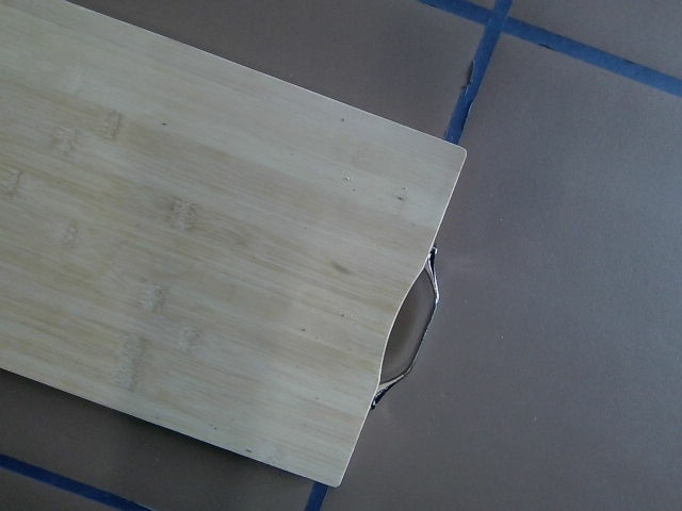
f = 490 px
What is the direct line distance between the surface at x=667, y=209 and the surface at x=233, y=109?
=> 29.3 centimetres
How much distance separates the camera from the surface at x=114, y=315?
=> 32.0 centimetres
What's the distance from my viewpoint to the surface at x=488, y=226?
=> 32.8 centimetres
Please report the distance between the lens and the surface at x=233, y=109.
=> 31.6 centimetres
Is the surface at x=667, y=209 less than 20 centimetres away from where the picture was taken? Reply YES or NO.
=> NO
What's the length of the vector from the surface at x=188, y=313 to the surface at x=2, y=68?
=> 19.9 centimetres
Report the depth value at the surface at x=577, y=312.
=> 33.3 centimetres
